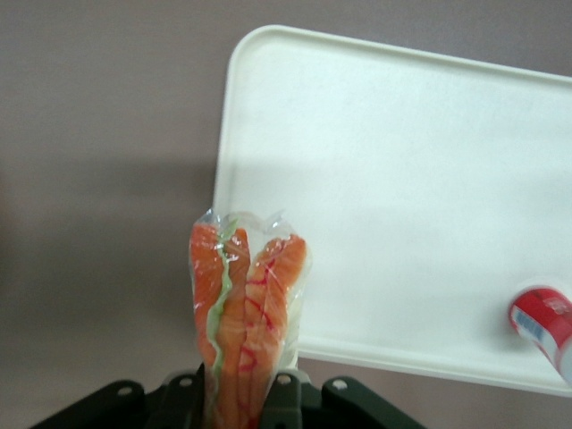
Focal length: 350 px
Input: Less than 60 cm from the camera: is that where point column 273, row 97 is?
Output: yes
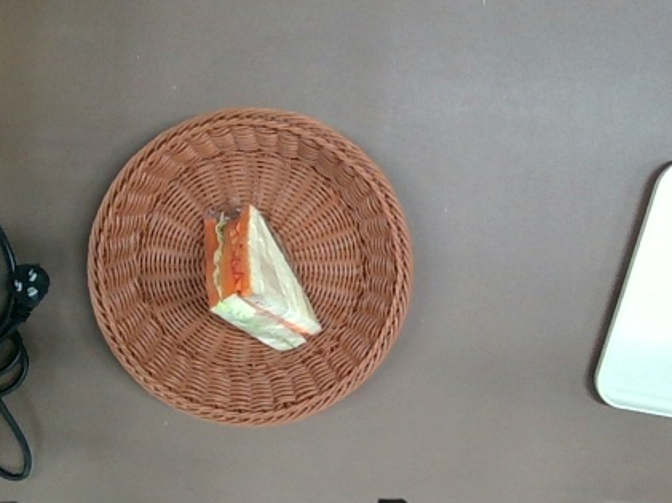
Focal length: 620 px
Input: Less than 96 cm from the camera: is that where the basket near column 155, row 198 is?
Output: yes
